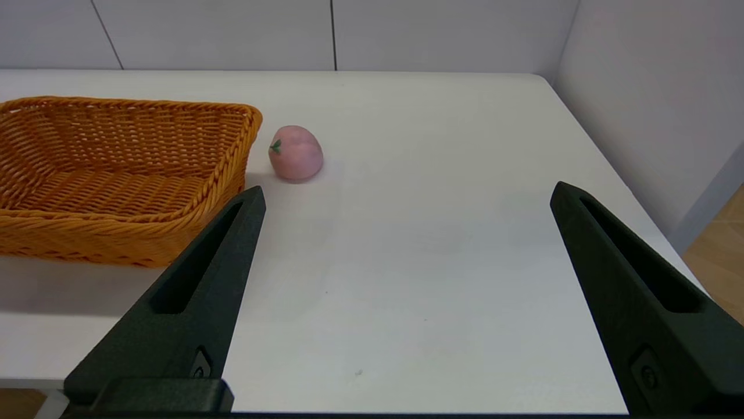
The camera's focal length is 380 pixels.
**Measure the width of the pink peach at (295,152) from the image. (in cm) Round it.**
Just about 6 cm.

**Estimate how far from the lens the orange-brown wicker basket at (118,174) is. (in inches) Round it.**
The orange-brown wicker basket at (118,174) sits about 17 in away.

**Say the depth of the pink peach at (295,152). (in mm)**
The camera is 404 mm from the pink peach at (295,152).

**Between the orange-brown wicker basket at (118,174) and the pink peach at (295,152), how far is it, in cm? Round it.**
Just about 21 cm.

